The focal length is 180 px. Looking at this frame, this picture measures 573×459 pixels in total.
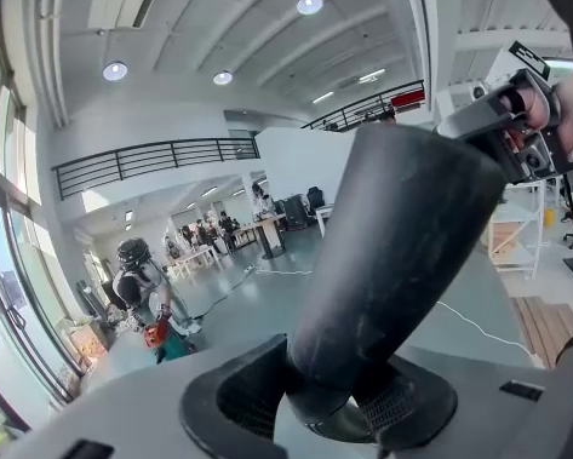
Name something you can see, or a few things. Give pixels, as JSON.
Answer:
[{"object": "black nozzle", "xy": [395, 244]}]

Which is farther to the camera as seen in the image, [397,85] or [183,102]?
[397,85]

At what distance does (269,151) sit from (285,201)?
6.837 ft

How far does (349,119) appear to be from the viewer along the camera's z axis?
6214 millimetres

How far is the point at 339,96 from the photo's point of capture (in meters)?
8.149

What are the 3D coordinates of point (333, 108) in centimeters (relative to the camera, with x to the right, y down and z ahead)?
(225.9, -640.0, 854.4)

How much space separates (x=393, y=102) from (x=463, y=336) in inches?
264.87

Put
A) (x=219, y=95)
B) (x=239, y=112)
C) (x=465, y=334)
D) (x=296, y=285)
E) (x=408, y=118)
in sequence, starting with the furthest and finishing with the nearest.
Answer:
(x=239, y=112)
(x=219, y=95)
(x=408, y=118)
(x=296, y=285)
(x=465, y=334)

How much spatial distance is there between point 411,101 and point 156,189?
769.9cm

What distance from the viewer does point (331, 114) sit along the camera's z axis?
6.350m

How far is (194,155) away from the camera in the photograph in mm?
5226

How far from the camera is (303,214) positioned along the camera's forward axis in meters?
5.763

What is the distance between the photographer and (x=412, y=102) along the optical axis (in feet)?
14.200

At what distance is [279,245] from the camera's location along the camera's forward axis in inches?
163.41

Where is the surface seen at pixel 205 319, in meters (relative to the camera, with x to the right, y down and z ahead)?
(-1.064, 1.112, 2.120)

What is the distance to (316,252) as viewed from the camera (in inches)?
126.31

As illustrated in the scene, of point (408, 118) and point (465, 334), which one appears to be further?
point (408, 118)

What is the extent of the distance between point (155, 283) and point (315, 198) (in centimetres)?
478.4
